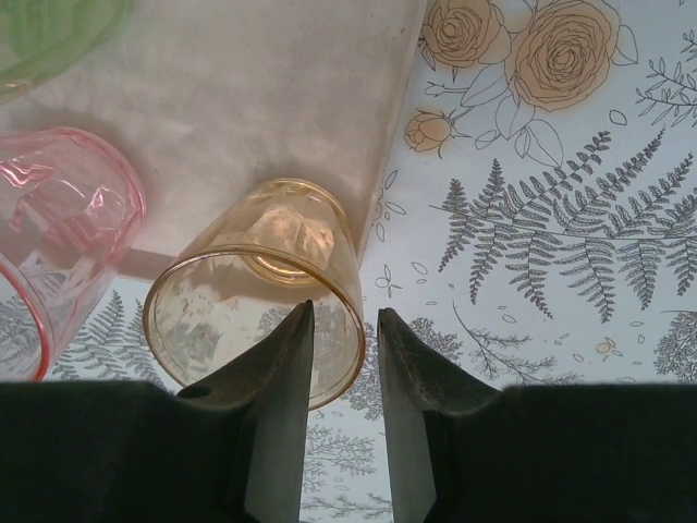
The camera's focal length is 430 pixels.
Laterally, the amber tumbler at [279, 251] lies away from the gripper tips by 1.9cm left.
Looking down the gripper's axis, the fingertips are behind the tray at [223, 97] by 8.3cm.
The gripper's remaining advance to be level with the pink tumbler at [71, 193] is 4.2cm.
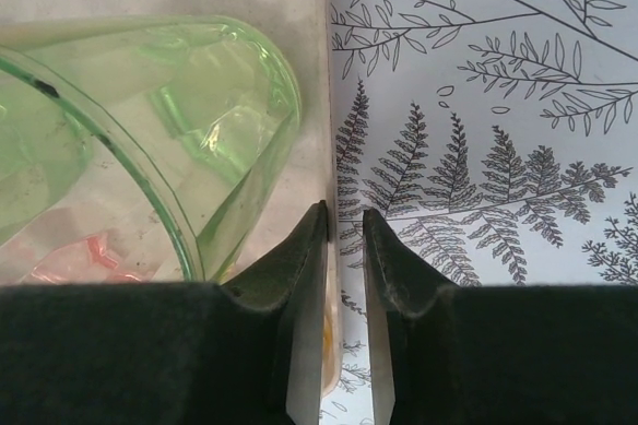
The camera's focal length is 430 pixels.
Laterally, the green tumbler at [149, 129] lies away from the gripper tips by 7.0cm left.
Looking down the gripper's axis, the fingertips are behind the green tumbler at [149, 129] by 2.4cm.
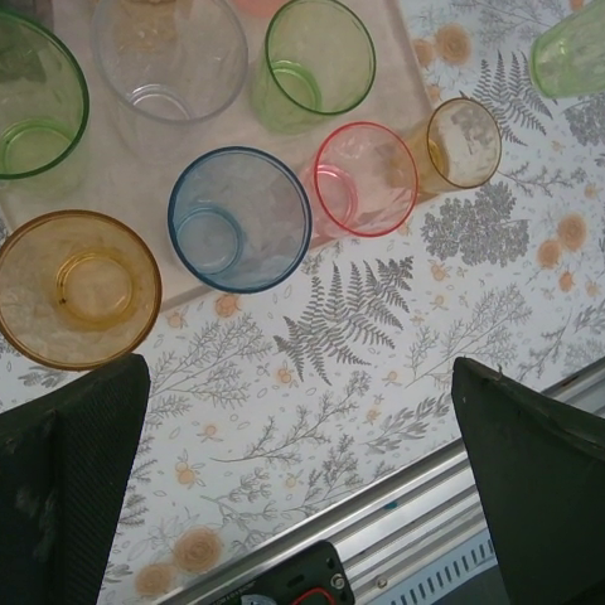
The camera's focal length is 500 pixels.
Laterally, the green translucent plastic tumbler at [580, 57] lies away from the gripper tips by 22.0cm right.
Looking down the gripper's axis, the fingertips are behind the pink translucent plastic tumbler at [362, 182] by 27.2cm.
